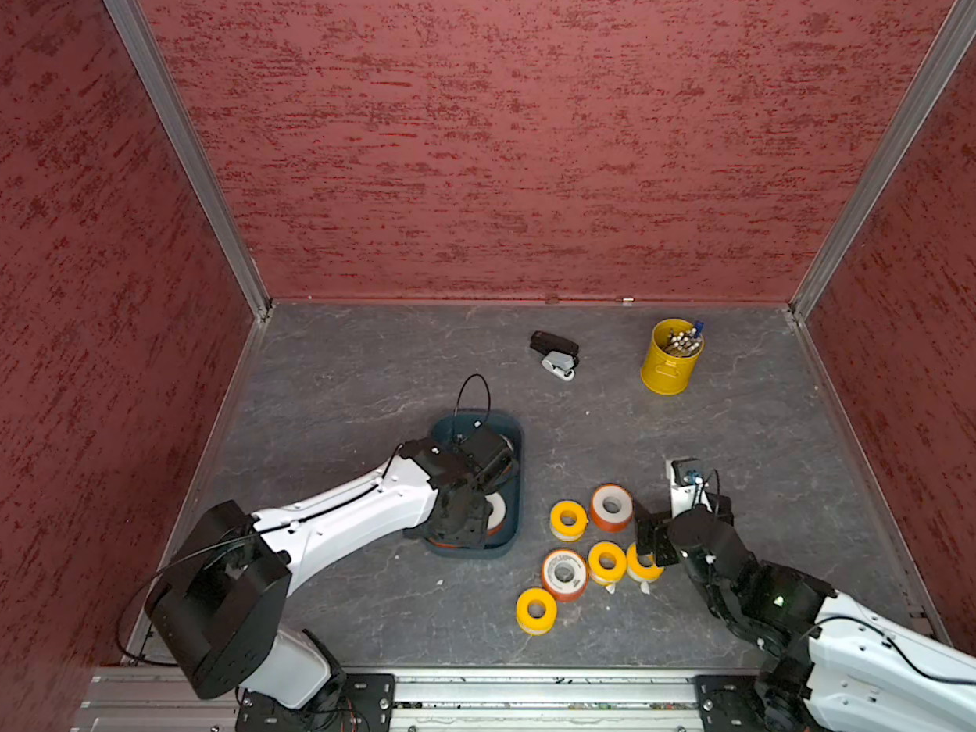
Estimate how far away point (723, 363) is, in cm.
114.1
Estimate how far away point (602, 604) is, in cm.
84.6
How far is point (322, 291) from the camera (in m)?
1.255
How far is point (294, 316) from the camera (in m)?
1.212
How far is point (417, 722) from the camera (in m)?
0.745
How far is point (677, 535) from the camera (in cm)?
62.8
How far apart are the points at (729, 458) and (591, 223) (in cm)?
50.8
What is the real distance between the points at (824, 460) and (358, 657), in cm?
83.5
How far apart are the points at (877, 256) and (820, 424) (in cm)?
32.4
